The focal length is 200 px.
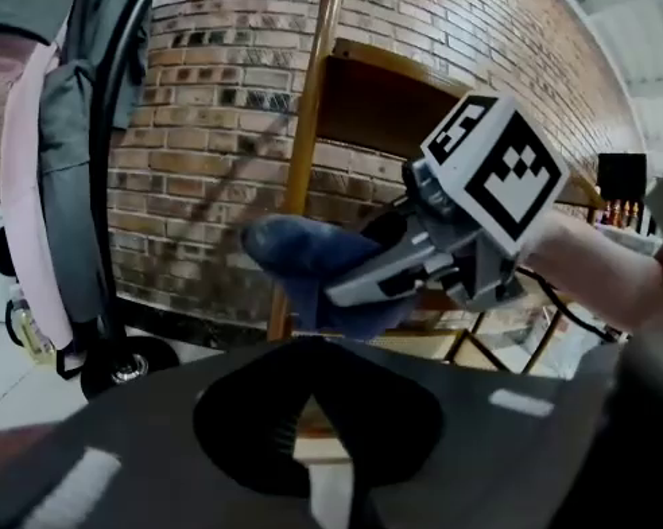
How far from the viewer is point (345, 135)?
0.34m

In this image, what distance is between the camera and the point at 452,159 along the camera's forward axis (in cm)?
9.5

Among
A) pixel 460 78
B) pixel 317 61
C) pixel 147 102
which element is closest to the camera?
pixel 317 61

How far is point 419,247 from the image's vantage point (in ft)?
0.43

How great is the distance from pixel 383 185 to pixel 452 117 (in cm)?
41.1

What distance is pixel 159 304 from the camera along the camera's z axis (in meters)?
0.51

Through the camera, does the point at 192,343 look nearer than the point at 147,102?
No

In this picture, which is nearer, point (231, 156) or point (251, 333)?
point (231, 156)

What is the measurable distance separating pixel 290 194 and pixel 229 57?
51.7cm

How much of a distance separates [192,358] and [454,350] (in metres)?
0.90

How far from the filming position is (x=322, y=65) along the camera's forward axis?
5.09 inches

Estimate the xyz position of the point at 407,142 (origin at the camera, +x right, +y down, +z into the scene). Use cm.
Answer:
(14.1, -21.3, 31.7)

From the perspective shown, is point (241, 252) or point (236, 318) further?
point (236, 318)

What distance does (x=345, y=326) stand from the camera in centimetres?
16.3

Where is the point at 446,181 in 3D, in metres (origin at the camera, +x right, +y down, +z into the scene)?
(0.060, -0.041, 0.093)

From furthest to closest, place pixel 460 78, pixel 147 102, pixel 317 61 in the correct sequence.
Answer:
pixel 460 78
pixel 147 102
pixel 317 61

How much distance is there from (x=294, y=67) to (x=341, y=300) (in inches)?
21.72

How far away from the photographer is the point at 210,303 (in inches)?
21.34

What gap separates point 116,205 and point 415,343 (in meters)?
1.03

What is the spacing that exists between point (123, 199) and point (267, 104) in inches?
19.55

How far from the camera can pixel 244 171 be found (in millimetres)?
432

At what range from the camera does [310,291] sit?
15.6 centimetres

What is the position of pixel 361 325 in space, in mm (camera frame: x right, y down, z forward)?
(24, 48, 160)
